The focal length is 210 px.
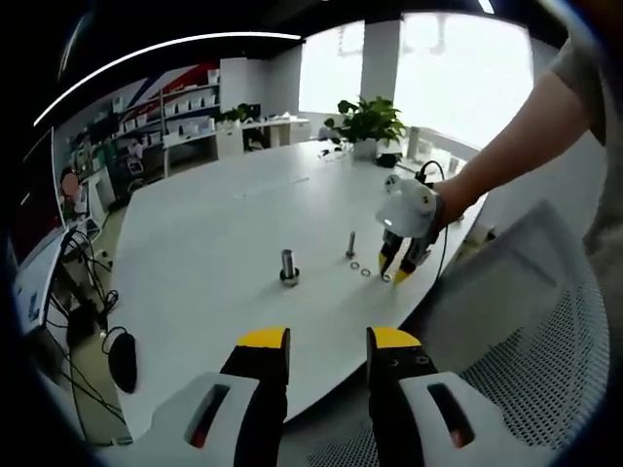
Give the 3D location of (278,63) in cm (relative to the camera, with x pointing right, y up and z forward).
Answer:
(-111.5, 411.9, 351.8)

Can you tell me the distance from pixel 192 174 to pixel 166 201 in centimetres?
30.8

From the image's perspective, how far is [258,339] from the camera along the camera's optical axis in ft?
0.289

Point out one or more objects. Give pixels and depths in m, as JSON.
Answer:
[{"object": "long white desk", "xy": [209, 229], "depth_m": 0.486}, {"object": "potted plant", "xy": [368, 122], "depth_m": 0.909}]

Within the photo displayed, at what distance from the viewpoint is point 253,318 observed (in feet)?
0.975

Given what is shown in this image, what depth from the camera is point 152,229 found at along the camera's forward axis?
1.555 ft

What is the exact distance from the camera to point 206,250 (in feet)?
1.371

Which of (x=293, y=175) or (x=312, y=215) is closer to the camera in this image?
(x=312, y=215)

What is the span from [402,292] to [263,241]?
0.315 m

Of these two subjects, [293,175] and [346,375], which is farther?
[293,175]

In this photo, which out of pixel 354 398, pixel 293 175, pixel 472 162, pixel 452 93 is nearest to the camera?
pixel 354 398

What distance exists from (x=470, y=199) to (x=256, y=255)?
0.412 m

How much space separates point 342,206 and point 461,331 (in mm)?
458

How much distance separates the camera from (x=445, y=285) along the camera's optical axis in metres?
0.350

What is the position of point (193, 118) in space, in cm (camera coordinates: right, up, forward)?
(-311.7, 279.4, 350.5)

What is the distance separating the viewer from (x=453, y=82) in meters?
1.597

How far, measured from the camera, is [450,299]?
12.23 inches

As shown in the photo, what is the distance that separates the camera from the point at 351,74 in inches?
103.29
